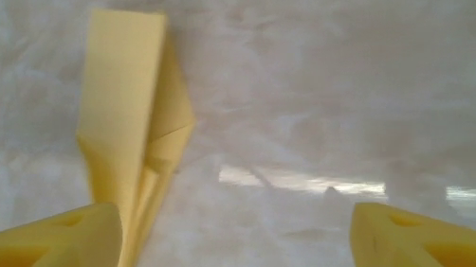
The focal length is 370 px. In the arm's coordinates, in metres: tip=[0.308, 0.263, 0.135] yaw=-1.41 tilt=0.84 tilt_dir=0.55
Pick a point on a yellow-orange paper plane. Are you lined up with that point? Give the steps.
Yellow-orange paper plane: at (136, 120)
Where the gripper would land if lowered straight down: (325, 208)
Offset right in the image ≈ -0.107 m
Offset up in the image ≈ 0.053 m
Image right, in the arm's axes = (cos(yaw), sin(yaw)) = (cos(-1.41), sin(-1.41)) = (0.160, -0.987)
Image up, in the arm's axes = (-sin(yaw), cos(yaw)) = (0.987, 0.160)
Move = offset right × image right + offset up × image up = -0.107 × (0.160, -0.987) + 0.053 × (0.987, 0.160) = (0.035, 0.114) m
Target = tip + move = (0.308, 0.263) + (0.035, 0.114) = (0.343, 0.377) m
Distance to move = √(0.035² + 0.114²) = 0.119 m
Lined up (within 0.02 m)? 0.119 ≥ 0.02, so no
